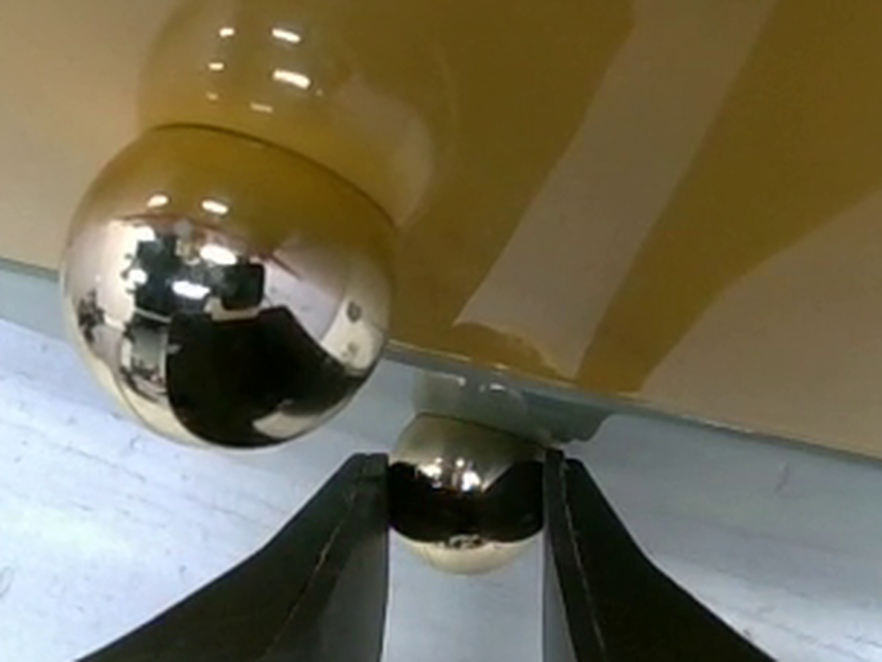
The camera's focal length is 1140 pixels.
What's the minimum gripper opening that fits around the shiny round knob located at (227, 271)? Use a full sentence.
Edge to edge, the shiny round knob located at (227, 271) spans 0.9 in.
